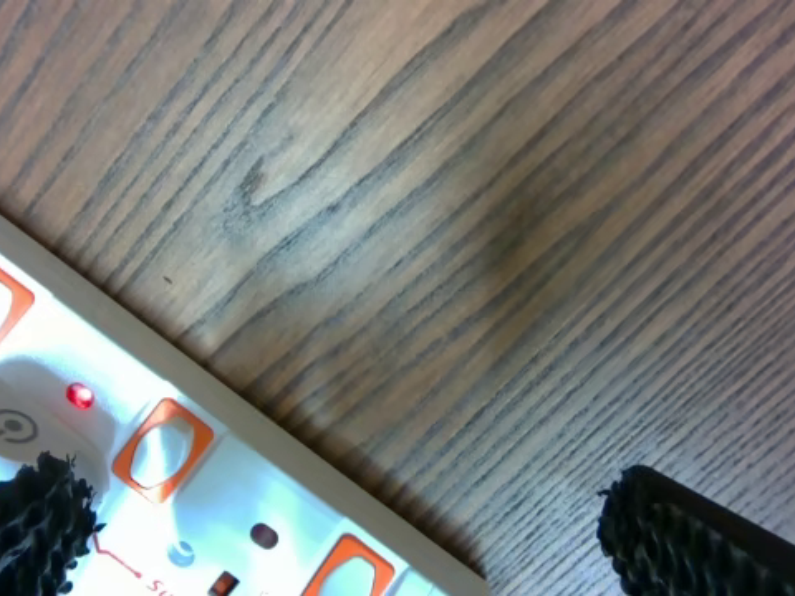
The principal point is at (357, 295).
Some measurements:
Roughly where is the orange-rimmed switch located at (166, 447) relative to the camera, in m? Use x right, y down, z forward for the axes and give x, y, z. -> (-0.045, 0.036, 0.126)
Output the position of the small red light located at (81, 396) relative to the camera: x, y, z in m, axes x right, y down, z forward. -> (-0.064, 0.024, 0.125)
